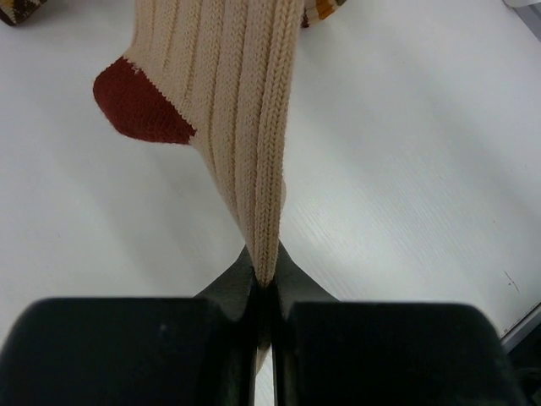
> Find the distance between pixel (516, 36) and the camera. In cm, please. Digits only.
36.0
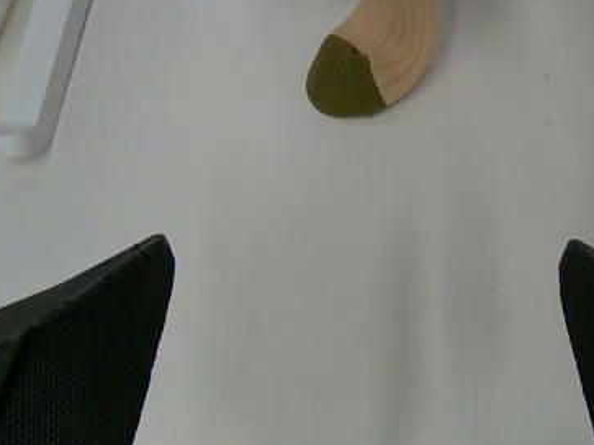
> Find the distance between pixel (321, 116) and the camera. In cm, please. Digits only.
38.3
